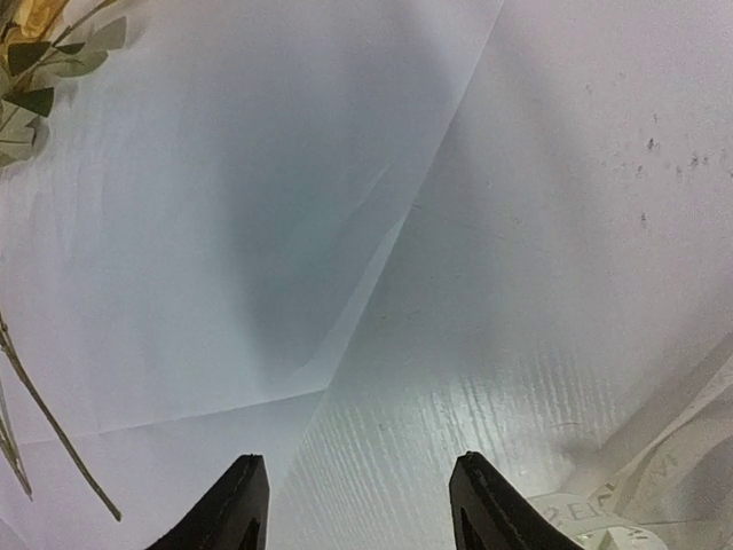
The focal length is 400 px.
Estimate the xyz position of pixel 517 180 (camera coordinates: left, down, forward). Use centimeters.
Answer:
(-6.2, -3.7, 14.3)

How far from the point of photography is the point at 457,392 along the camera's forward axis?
0.155 metres

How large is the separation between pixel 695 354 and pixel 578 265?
3.15 inches

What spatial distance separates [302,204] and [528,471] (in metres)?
0.155

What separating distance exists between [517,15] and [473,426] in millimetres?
178

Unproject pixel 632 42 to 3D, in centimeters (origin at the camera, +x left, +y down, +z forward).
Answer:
(-12.3, -10.5, 12.6)

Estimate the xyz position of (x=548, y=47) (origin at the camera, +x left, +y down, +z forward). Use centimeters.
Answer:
(-8.0, -9.6, 13.4)

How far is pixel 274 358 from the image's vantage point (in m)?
0.167

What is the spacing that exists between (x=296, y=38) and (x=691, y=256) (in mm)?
200

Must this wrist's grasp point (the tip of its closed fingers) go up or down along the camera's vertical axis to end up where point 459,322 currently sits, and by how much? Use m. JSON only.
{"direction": "up", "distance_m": 0.033}

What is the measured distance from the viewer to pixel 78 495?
21.0 cm

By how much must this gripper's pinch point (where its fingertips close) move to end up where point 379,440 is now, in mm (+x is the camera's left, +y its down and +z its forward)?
(-7, 21, 69)

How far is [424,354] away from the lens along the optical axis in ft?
0.512

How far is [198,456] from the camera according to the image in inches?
7.14

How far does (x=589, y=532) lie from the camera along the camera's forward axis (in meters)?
0.150

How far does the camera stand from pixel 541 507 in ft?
0.504

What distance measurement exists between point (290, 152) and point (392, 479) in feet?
0.495

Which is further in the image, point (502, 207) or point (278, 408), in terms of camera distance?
point (278, 408)

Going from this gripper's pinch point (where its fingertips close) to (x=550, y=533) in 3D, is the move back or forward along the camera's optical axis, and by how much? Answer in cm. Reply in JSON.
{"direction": "back", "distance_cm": 3.8}

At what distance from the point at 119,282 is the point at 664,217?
26.0 cm

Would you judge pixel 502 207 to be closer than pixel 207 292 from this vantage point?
Yes

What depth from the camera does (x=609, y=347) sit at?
14.2cm

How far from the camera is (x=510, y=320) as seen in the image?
0.149 m

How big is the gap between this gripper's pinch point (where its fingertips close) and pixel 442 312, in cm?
7.6
